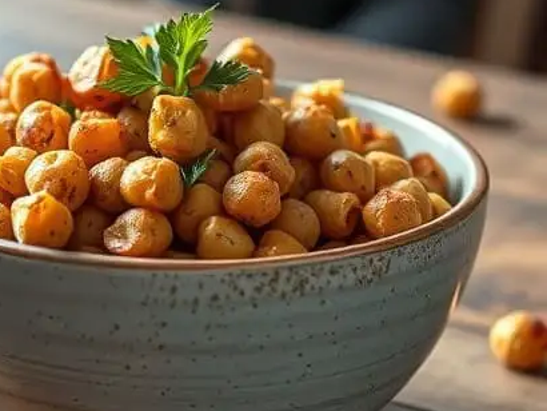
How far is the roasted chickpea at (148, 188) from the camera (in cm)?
93.7
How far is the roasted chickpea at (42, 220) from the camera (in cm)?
93.2
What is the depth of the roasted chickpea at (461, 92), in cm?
130.4
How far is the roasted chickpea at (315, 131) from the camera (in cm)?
98.0
